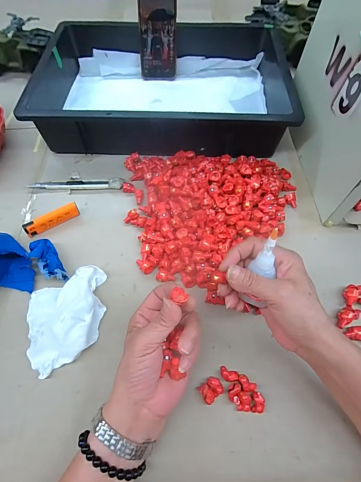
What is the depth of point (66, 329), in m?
0.326
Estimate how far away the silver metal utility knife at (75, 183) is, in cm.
46.2
